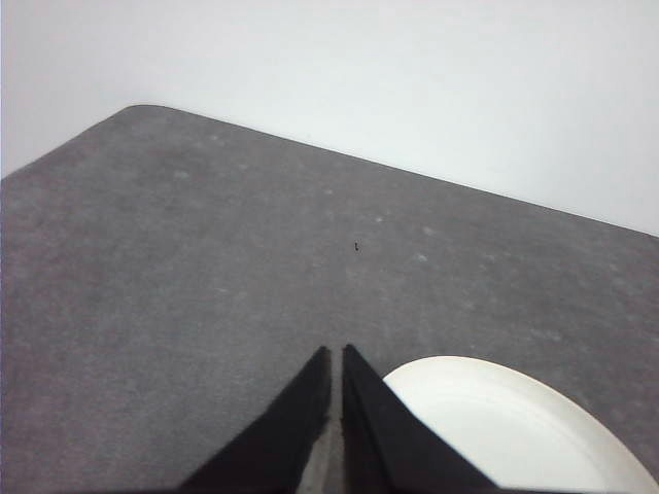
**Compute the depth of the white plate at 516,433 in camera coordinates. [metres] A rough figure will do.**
Roughly 0.34 metres

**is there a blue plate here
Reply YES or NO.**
NO

